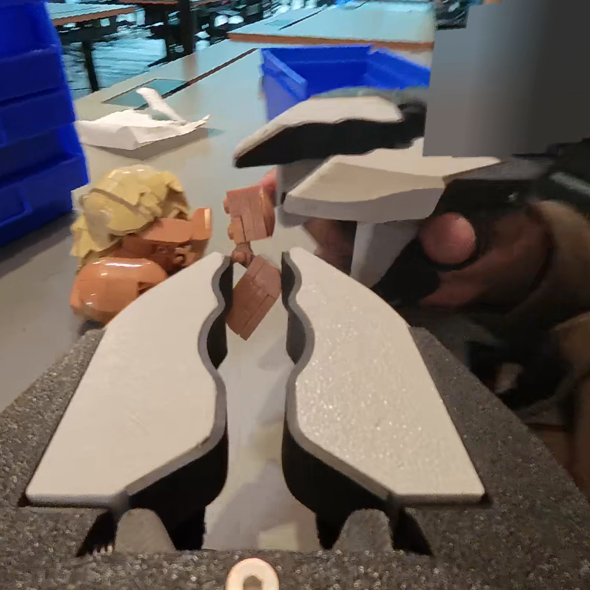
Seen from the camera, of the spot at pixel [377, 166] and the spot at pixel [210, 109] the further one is the spot at pixel [210, 109].
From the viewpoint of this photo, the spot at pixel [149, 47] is 472.5 cm away.
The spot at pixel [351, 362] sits 8.7 cm from the camera.
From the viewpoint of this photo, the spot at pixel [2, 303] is 26.8 cm away.
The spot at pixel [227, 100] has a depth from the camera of 96.6 cm.
